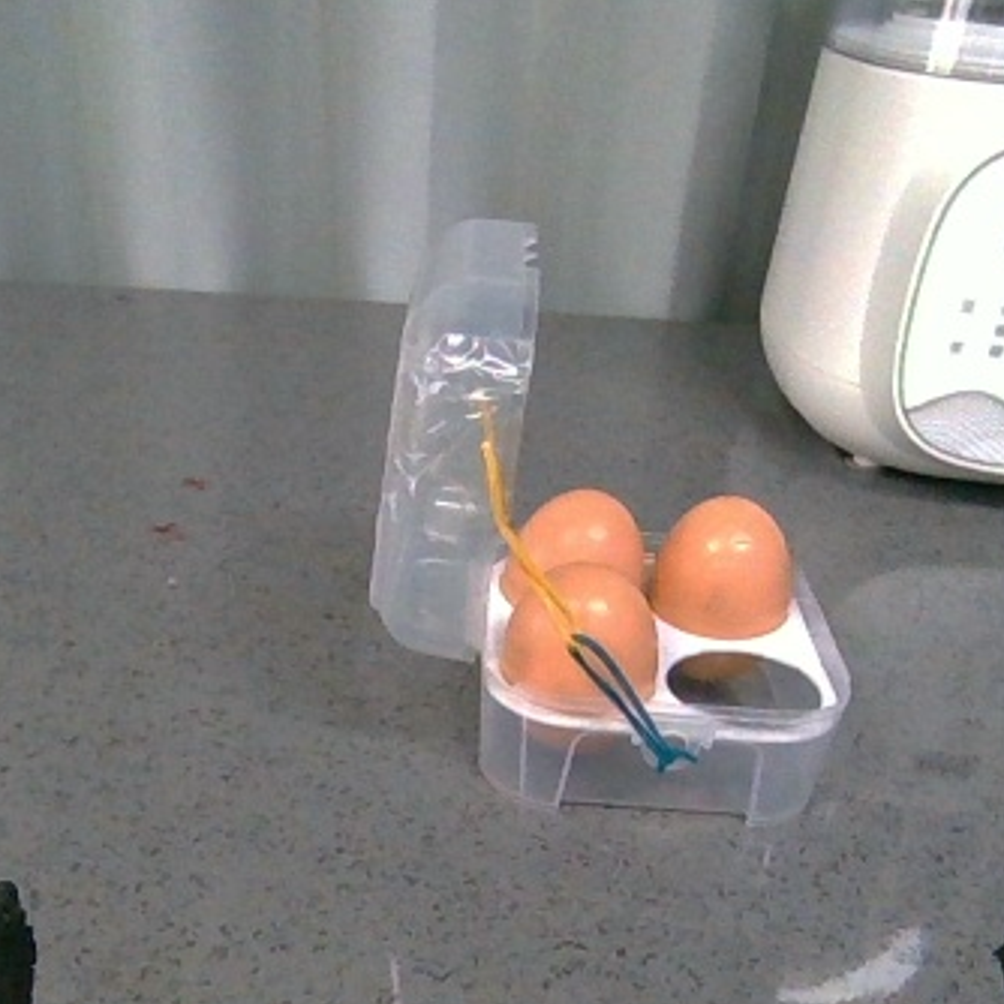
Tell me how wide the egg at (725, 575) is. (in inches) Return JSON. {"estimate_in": 1.5}
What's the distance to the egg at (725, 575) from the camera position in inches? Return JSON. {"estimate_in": 13.6}
